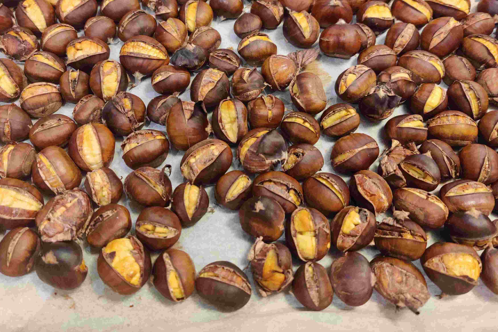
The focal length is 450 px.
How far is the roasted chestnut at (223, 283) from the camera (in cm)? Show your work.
Edges: (195, 286), (250, 286)
Actual size ≈ 3.0 cm
Size in the image = 250 - 195 = 55 px
Depth = focal length · actual size / size in the image = 450 · 3.0 / 55 = 24.5 cm
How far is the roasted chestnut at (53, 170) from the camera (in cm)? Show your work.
Edges: (31, 173), (81, 173)
Actual size ≈ 3.1 cm
Size in the image = 81 - 31 = 50 px
Depth = focal length · actual size / size in the image = 450 · 3.1 / 50 = 27.9 cm
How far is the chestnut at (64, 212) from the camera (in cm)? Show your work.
Edges: (37, 215), (91, 215)
Actual size ≈ 3.3 cm
Size in the image = 91 - 37 = 54 px
Depth = focal length · actual size / size in the image = 450 · 3.3 / 54 = 27.5 cm
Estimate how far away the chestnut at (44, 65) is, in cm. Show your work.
Edges: (24, 67), (66, 67)
Actual size ≈ 3.2 cm
Size in the image = 66 - 24 = 42 px
Depth = focal length · actual size / size in the image = 450 · 3.2 / 42 = 34.3 cm
